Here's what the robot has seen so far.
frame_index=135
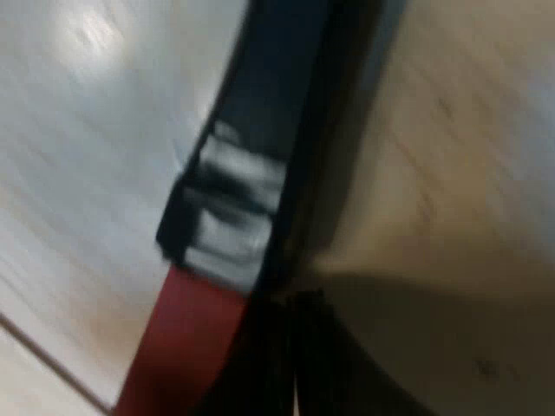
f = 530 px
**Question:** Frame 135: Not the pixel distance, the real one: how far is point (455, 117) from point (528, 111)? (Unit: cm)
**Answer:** I get 1.4 centimeters.

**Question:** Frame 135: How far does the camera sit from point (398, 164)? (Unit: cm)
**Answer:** 12.0 centimeters, roughly.

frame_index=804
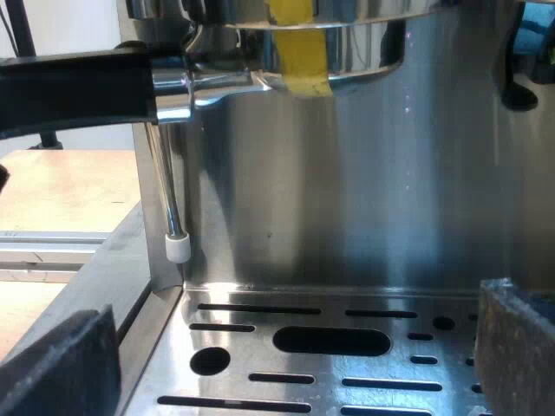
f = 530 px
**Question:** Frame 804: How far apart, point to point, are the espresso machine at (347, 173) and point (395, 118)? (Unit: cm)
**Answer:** My estimate is 3.5 centimeters.

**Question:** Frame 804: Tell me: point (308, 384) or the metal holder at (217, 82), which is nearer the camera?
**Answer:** It's the metal holder at (217, 82).

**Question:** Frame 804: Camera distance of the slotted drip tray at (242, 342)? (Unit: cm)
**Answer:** 26.0 centimeters or so.

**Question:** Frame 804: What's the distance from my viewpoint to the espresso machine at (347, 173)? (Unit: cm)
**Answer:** About 26.2 centimeters from the camera.

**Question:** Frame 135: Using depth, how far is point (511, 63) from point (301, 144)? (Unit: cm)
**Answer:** I'd say 4.8 centimeters.

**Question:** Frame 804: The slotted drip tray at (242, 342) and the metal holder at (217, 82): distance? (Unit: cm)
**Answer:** About 12.7 centimeters.

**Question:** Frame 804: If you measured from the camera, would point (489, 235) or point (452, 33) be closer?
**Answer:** Point (452, 33), by the look of it.

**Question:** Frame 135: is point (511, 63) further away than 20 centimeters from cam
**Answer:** No.

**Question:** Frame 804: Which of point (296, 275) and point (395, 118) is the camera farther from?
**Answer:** Point (296, 275) is farther.

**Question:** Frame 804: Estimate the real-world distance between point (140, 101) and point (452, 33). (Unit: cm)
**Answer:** 13.5 centimeters

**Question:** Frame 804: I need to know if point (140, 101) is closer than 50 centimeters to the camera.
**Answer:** Yes.

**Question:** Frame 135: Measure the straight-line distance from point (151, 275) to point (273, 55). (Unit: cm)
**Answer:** Estimated: 7.1 centimeters.

